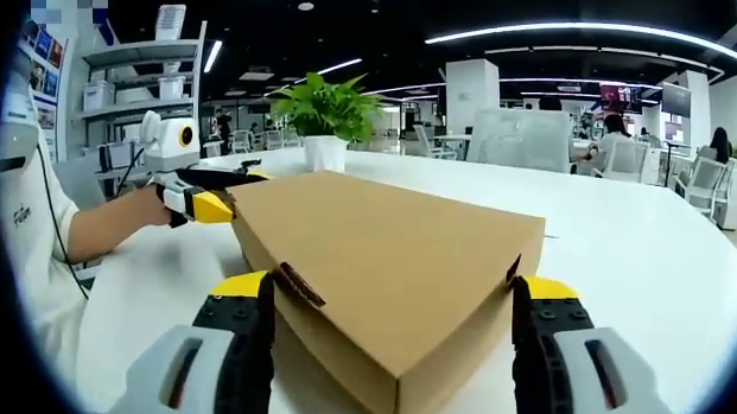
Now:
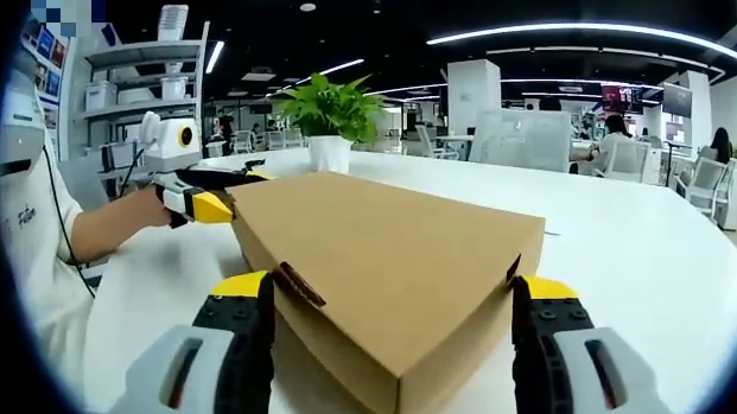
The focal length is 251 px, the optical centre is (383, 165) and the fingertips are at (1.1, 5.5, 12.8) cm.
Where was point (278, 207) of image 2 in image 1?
[277, 206]
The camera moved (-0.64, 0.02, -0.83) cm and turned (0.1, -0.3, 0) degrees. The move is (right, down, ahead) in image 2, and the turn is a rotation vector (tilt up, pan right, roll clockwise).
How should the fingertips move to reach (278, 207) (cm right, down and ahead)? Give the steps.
Same point in image 1: (277, 206)
Lens distortion: too large to triangulate
Estimated depth ≈ 19.8 cm
Right of the camera ≈ -9.0 cm
Down from the camera ≈ 3.5 cm
Offset = (right, down, depth) - fingertips = (-9.0, 3.5, 19.8) - (1.1, 5.5, 12.8) = (-10.1, -2.0, 7.0) cm
Between the fingers? no
